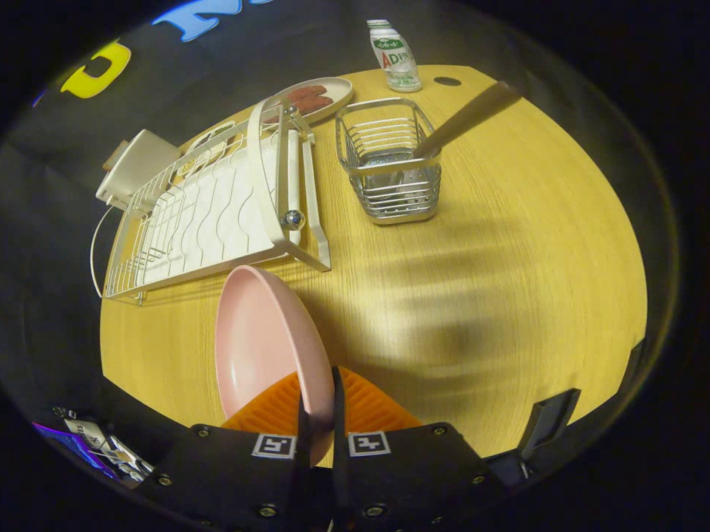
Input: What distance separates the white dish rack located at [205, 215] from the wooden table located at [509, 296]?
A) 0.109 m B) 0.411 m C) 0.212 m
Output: B)
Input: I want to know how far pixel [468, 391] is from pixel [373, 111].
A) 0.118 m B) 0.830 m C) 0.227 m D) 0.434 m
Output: D)
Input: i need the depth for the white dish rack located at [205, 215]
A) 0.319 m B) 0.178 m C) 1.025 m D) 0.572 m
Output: A)
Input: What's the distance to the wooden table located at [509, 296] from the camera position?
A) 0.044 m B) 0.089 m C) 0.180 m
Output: C)
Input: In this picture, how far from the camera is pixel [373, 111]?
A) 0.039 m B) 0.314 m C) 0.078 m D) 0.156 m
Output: B)
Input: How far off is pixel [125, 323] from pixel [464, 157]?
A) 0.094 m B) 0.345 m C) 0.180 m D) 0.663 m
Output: D)
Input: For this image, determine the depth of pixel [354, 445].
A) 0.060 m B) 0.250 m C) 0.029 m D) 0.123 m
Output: A)
